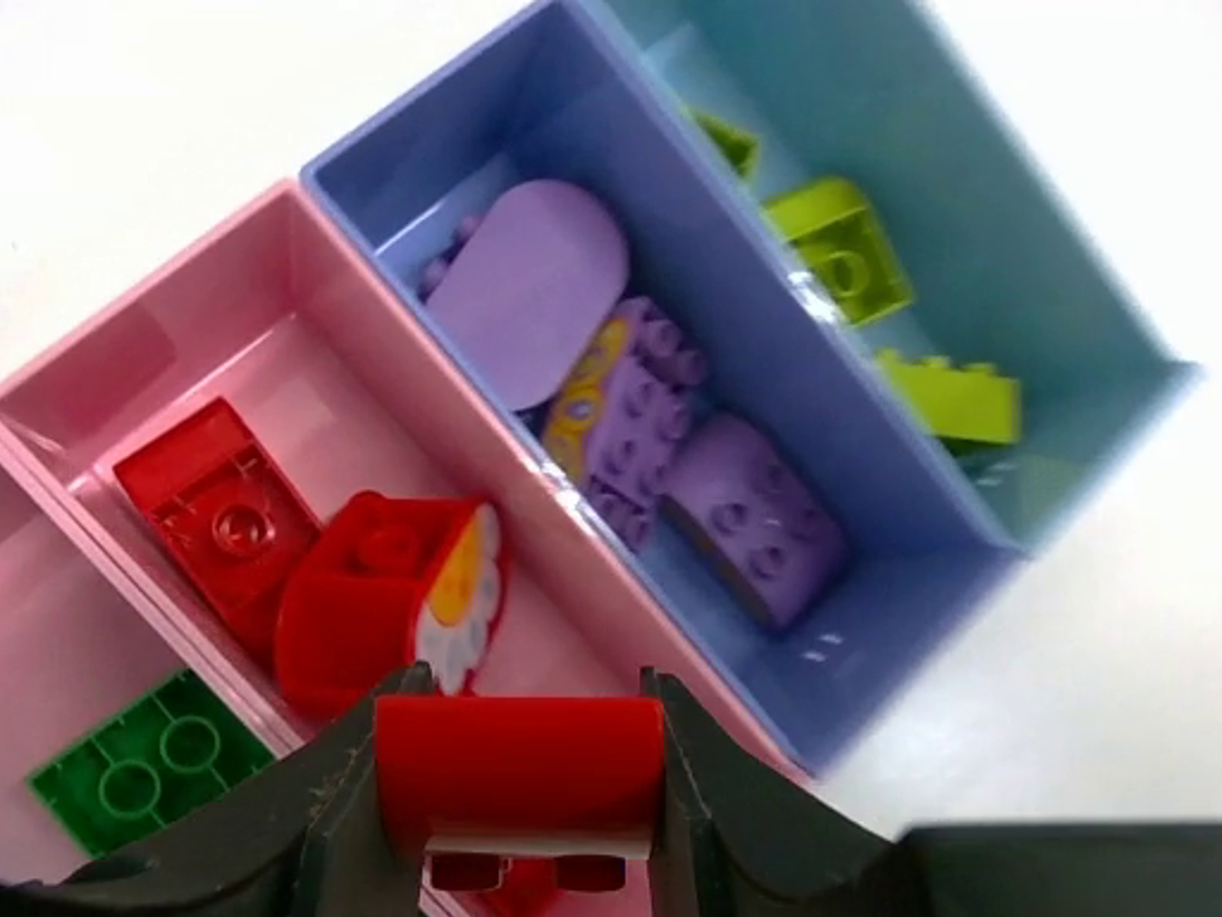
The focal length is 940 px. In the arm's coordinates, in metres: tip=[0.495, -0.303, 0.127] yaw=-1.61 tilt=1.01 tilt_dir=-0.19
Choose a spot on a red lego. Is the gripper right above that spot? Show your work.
Red lego: at (516, 760)
Where the gripper would land: (535, 690)
Offset right in the image ~ -0.011 m
Offset up in the image ~ -0.007 m
Image right, in the arm's axes = (cos(yaw), sin(yaw)) = (cos(-1.61), sin(-1.61)) = (-0.039, -0.999)
Image up, in the arm's axes = (-sin(yaw), cos(yaw)) = (0.999, -0.039)
Move = offset right * image right + offset up * image up = -0.011 * (-0.039, -0.999) + (-0.007) * (0.999, -0.039) = (-0.007, 0.011) m
Goal = tip + move = (0.495, -0.303) + (-0.007, 0.011) = (0.488, -0.292) m
Distance to move = sqrt((-0.007)**2 + 0.011**2) = 0.013 m
Lined up (within 0.02 m)? 0.013 < 0.02, so yes
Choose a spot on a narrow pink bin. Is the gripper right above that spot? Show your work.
Narrow pink bin: at (115, 380)
Where the gripper would land: (535, 690)
Offset right in the image ~ -0.080 m
Offset up in the image ~ 0.068 m
Image right, in the arm's axes = (cos(yaw), sin(yaw)) = (cos(-1.61), sin(-1.61)) = (-0.039, -0.999)
Image up, in the arm's axes = (-sin(yaw), cos(yaw)) = (0.999, -0.039)
Move = offset right * image right + offset up * image up = -0.080 * (-0.039, -0.999) + 0.068 * (0.999, -0.039) = (0.071, 0.077) m
Goal = tip + move = (0.495, -0.303) + (0.071, 0.077) = (0.566, -0.226) m
Distance to move = sqrt(0.071**2 + 0.077**2) = 0.105 m
Lined up (within 0.02 m)? 0.105 >= 0.02, so no
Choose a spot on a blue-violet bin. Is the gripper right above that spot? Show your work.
Blue-violet bin: at (521, 87)
Where the gripper would land: (535, 690)
Offset right in the image ~ 0.008 m
Offset up in the image ~ 0.144 m
Image right, in the arm's axes = (cos(yaw), sin(yaw)) = (cos(-1.61), sin(-1.61)) = (-0.039, -0.999)
Image up, in the arm's axes = (-sin(yaw), cos(yaw)) = (0.999, -0.039)
Move = offset right * image right + offset up * image up = 0.008 * (-0.039, -0.999) + 0.144 * (0.999, -0.039) = (0.144, -0.014) m
Goal = tip + move = (0.495, -0.303) + (0.144, -0.014) = (0.639, -0.317) m
Distance to move = sqrt(0.144**2 + (-0.014)**2) = 0.145 m
Lined up (within 0.02 m)? 0.145 >= 0.02, so no
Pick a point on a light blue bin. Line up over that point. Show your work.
Light blue bin: at (927, 132)
Where the gripper would land: (535, 690)
Offset right in the image ~ 0.117 m
Offset up in the image ~ 0.147 m
Image right, in the arm's axes = (cos(yaw), sin(yaw)) = (cos(-1.61), sin(-1.61)) = (-0.039, -0.999)
Image up, in the arm's axes = (-sin(yaw), cos(yaw)) = (0.999, -0.039)
Move = offset right * image right + offset up * image up = 0.117 * (-0.039, -0.999) + 0.147 * (0.999, -0.039) = (0.142, -0.123) m
Goal = tip + move = (0.495, -0.303) + (0.142, -0.123) = (0.637, -0.426) m
Distance to move = sqrt(0.142**2 + (-0.123)**2) = 0.188 m
Lined up before the move (within 0.02 m)? 0.188 >= 0.02, so no
